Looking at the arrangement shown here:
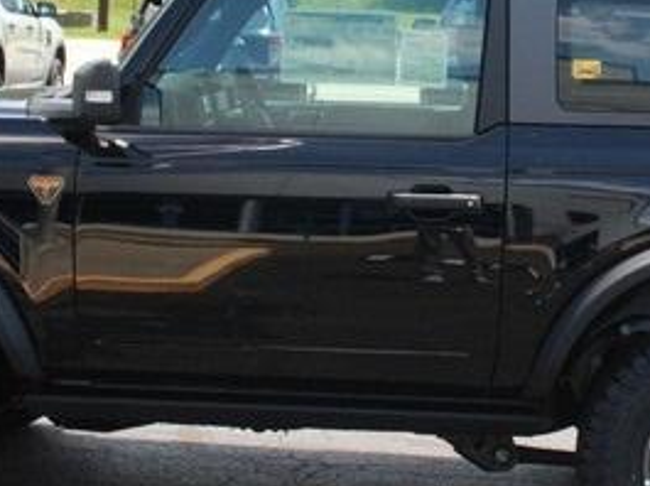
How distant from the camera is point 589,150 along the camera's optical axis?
188 inches

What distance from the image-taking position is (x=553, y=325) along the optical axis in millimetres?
4798

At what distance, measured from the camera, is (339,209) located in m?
4.80

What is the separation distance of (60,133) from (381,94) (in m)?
0.95

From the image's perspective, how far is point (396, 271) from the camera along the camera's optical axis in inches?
189

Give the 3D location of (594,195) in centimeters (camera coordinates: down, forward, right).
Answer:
(-13, 475, 76)

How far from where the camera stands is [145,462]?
629 centimetres

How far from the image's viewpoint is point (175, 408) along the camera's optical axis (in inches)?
195

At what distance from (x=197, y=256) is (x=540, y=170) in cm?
101

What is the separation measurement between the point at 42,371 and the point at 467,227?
1322 millimetres

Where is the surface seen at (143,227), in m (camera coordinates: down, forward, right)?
(-0.05, 4.87, -0.52)

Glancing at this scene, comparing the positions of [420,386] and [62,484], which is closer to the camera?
[420,386]

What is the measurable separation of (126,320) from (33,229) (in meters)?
0.38

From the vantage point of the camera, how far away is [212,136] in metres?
4.90

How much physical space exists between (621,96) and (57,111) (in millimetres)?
1656

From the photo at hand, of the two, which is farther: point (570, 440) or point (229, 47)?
point (570, 440)

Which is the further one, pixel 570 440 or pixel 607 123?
pixel 570 440

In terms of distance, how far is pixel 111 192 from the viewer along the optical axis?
489 cm

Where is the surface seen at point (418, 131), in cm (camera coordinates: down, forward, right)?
(-32, 486, 27)

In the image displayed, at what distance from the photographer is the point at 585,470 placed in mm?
4864

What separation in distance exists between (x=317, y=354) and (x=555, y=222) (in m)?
0.78
